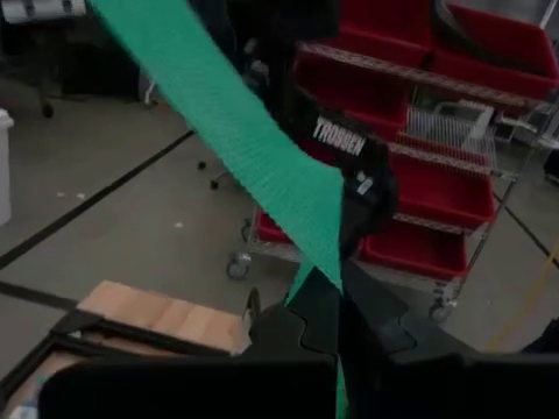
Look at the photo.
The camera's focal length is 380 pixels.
From where the picture was taken, the spot at pixel x=118, y=109 is about 4.3 m away.
In terms of distance to the camera, between the spot at pixel x=94, y=97 and the spot at pixel x=439, y=92 the larger belongs to the spot at pixel x=94, y=97.
In camera coordinates, the spot at pixel x=401, y=109 has a depth of 1.7 m.
Of the pair the spot at pixel x=111, y=231 and the spot at pixel x=553, y=238, the one farther out is the spot at pixel x=553, y=238.
From the viewpoint of this photo, the spot at pixel x=27, y=279 is 1.8 m away.
The straight-line distance between the spot at pixel x=111, y=231 and the spot at pixel x=118, y=109 is 2.5 m.
